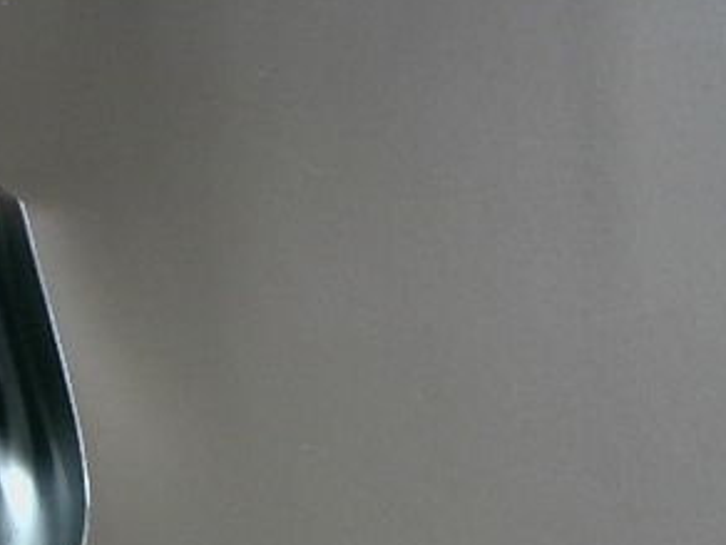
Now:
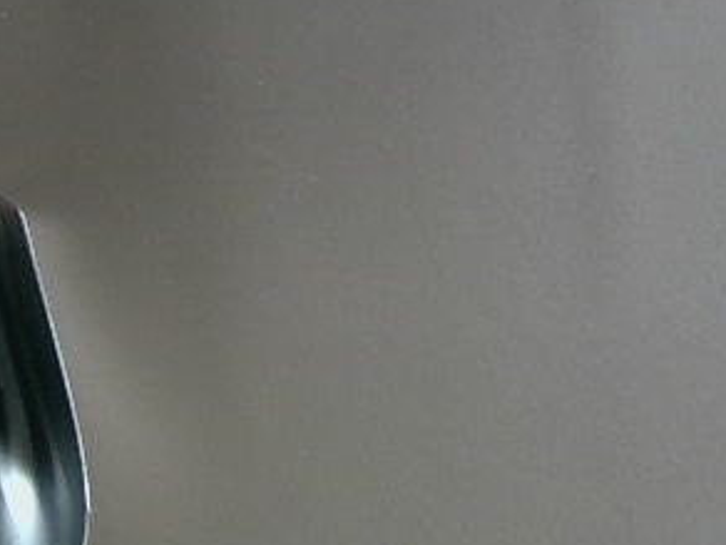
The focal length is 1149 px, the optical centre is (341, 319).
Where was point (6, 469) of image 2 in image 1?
[4, 462]
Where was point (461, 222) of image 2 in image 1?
[465, 215]
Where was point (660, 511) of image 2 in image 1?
[664, 508]
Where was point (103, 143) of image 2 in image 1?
[104, 133]
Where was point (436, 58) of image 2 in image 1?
[441, 49]
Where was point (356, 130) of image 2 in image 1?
[360, 122]
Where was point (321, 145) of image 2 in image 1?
[325, 137]
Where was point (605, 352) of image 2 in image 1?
[610, 347]
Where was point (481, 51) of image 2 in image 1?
[486, 42]
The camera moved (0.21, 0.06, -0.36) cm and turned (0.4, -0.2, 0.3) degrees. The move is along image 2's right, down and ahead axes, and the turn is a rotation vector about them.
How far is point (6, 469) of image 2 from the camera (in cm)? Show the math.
Match in image 1: (4, 462)
Lens distortion: small
Without the rotation = (4, 462) rotated by (-0.4, 0.2, -0.3) degrees = (9, 472)
Disparity in x = 9 − 6 = 3 px, too small to triangulate
Estimated depth ≈ 32.8 cm
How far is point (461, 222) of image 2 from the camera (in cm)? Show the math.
Match in image 1: (465, 215)
Lens distortion: small
Without the rotation = (465, 215) rotated by (-0.4, 0.2, -0.3) degrees = (468, 222)
Disparity in x = 468 − 461 = 7 px, too small to triangulate
Estimated depth ≈ 36.5 cm
